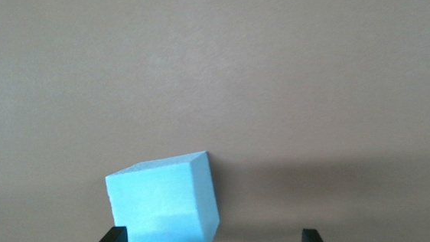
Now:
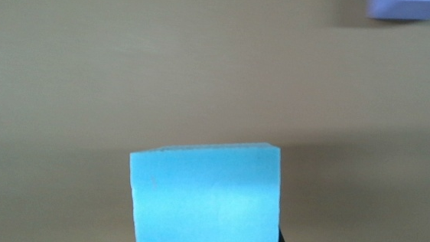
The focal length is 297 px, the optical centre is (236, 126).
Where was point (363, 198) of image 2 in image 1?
out of view
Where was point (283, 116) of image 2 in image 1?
out of view
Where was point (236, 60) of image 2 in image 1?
out of view
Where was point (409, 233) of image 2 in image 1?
out of view
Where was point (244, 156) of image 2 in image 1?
moved
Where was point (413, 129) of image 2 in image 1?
out of view
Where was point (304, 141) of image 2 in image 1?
out of view
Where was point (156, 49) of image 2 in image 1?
out of view
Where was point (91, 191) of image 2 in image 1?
[323, 108]
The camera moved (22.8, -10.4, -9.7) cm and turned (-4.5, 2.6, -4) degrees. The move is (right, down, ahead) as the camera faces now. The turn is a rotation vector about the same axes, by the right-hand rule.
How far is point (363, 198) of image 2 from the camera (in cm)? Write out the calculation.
Match in image 1: out of view, so can't triangulate
Depth ≈ 32.2 cm
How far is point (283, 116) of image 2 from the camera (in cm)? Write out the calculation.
Match in image 1: out of view, so can't triangulate
Depth ≈ 31.6 cm
